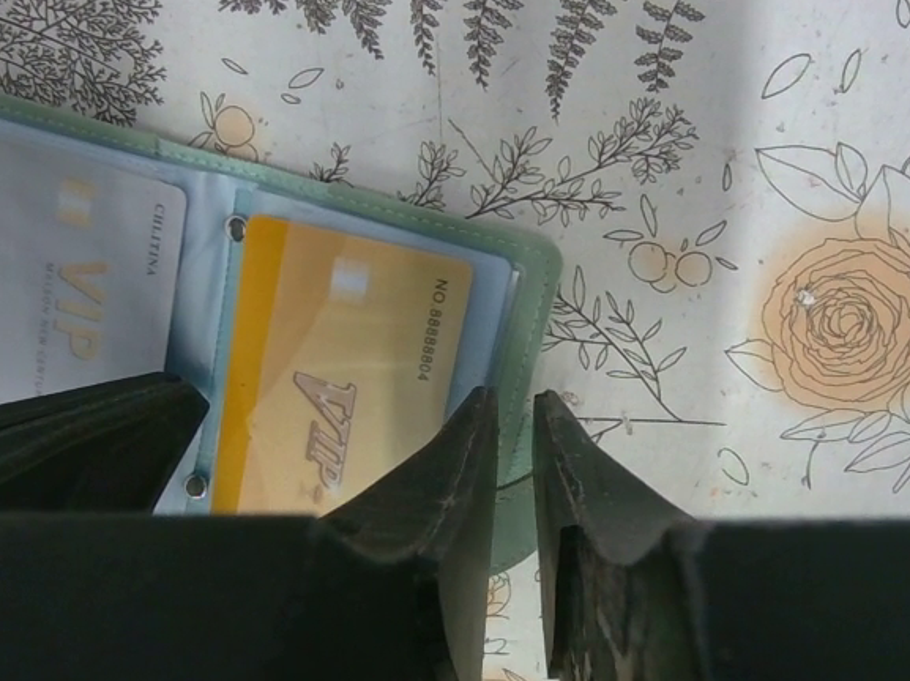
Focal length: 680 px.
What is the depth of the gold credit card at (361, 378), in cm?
16.9
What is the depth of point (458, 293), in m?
0.157
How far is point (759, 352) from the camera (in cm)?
16.0
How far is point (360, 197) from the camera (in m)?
0.163
